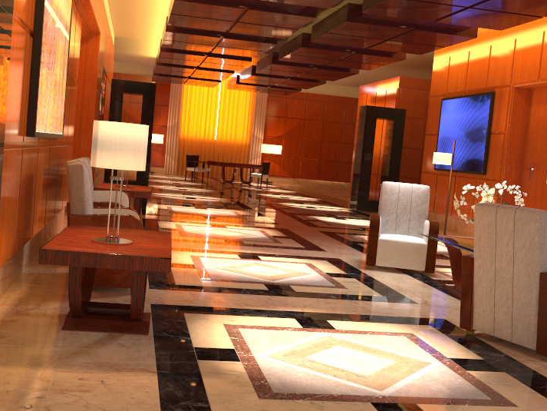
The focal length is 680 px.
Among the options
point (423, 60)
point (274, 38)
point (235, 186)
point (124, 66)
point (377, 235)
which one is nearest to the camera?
point (377, 235)

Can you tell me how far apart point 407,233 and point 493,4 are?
3215mm

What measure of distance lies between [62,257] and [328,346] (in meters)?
1.72

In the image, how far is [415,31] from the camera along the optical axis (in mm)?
10755

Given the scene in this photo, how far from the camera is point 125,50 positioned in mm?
22579

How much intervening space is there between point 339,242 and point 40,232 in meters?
4.56

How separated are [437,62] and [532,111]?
10.9ft

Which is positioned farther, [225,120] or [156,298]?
[225,120]

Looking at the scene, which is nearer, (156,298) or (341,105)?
(156,298)

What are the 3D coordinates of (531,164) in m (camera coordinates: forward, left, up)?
(11.47, -4.27, 0.68)

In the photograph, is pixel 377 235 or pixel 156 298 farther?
pixel 377 235

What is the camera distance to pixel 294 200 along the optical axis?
18038mm

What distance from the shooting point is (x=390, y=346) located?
4432 millimetres

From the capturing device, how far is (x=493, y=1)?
8.49 metres

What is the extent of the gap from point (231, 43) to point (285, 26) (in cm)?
248

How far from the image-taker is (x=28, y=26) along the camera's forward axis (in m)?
4.61

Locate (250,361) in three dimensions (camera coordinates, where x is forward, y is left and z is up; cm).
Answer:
(382, 13, -87)

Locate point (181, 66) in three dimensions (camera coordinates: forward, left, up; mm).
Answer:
(18505, 2529, 3814)

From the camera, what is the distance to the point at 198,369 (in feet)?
11.8

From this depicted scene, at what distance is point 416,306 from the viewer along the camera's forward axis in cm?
577

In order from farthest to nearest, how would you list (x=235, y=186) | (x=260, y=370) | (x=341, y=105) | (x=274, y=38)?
(x=341, y=105) → (x=235, y=186) → (x=274, y=38) → (x=260, y=370)

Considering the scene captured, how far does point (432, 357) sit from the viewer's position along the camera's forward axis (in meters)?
4.28

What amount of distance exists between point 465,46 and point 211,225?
647 cm
